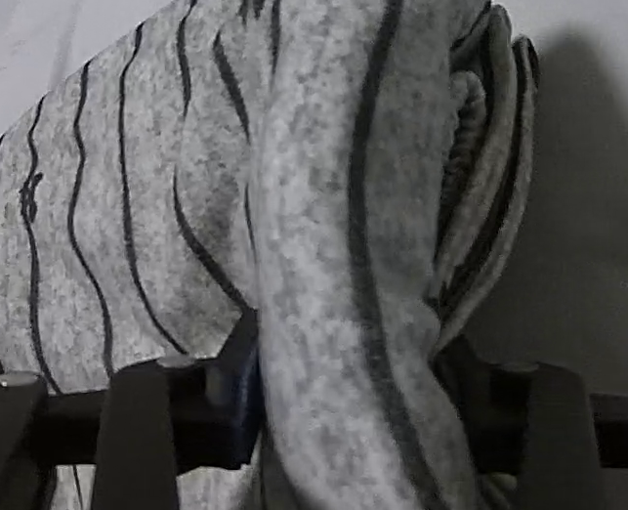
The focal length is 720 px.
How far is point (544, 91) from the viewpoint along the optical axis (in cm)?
21.7

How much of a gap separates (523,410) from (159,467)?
4.8 cm

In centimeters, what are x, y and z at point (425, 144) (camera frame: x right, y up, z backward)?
(1.7, 1.7, -10.9)

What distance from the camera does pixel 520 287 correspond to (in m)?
0.201

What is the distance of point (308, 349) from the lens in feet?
0.310

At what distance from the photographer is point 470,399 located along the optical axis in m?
0.097

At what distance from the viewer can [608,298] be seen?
18.1cm

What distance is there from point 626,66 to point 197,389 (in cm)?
16.6

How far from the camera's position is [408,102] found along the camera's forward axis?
4.29 inches

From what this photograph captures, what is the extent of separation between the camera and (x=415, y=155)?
4.24 inches

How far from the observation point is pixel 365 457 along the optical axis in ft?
0.286

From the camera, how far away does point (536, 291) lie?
197 millimetres

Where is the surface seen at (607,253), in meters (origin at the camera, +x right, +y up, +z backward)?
(0.078, -0.001, -0.185)

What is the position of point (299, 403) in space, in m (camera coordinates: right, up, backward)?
(-0.002, -0.019, -0.093)
